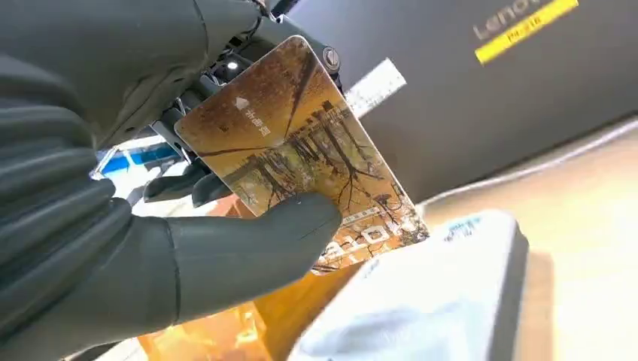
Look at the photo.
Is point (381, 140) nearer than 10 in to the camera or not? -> No
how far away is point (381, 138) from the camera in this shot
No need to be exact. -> I'd estimate 33 cm.
